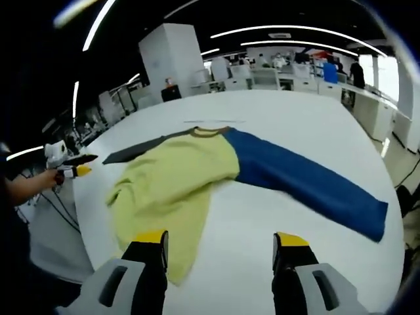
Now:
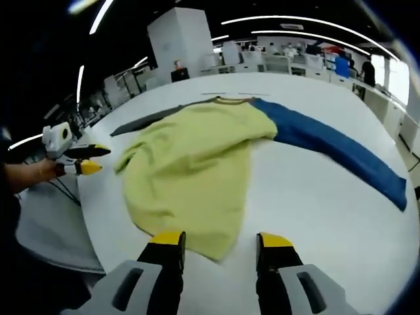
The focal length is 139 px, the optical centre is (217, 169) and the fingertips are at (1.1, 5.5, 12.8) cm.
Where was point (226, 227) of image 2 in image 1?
[183, 261]
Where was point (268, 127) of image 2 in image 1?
[231, 167]
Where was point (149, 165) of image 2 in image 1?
[132, 202]
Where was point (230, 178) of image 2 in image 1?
[191, 221]
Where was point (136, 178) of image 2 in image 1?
[122, 215]
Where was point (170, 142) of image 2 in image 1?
[148, 180]
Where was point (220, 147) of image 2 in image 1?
[187, 190]
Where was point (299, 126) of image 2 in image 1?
[263, 163]
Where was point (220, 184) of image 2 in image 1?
[182, 226]
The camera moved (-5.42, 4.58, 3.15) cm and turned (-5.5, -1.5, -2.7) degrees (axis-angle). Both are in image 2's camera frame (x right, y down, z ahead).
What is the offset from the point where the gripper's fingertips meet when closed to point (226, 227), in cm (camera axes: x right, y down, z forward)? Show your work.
In image 1: (183, 261)
Lens distortion: too large to triangulate
Estimated depth: about 12.8 cm
Right of the camera: about 0.9 cm
Down from the camera: about 5.7 cm
Offset = (right, down, depth) - fingertips = (0.9, 5.7, 12.8) - (1.1, 5.5, 12.8) = (-0.2, 0.2, 0.0) cm
Between the fingers? yes
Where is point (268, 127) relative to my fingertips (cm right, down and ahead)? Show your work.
In image 1: (231, 167)
Lens distortion: too large to triangulate
Estimated depth: about 22.2 cm
Right of the camera: about 8.8 cm
Down from the camera: about -7.2 cm
Offset = (right, down, depth) - fingertips = (8.8, -7.2, 22.2) - (1.1, 5.5, 12.8) = (7.7, -12.7, 9.4) cm
Between the fingers? no
